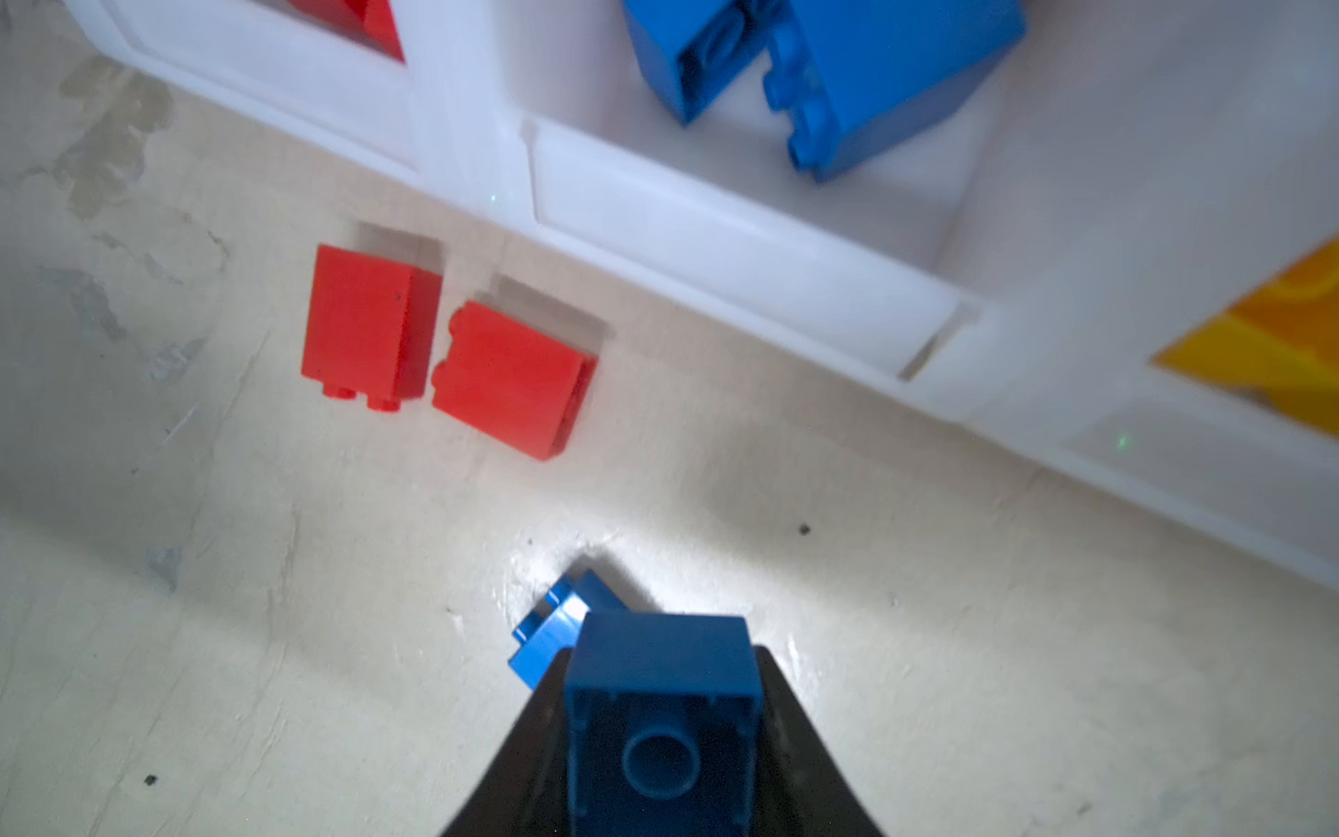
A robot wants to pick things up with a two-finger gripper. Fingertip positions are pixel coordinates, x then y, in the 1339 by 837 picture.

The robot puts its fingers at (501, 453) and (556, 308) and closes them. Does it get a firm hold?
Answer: Yes

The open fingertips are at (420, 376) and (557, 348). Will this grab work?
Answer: No

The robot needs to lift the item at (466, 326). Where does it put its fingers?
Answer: [[503, 457], [539, 296]]

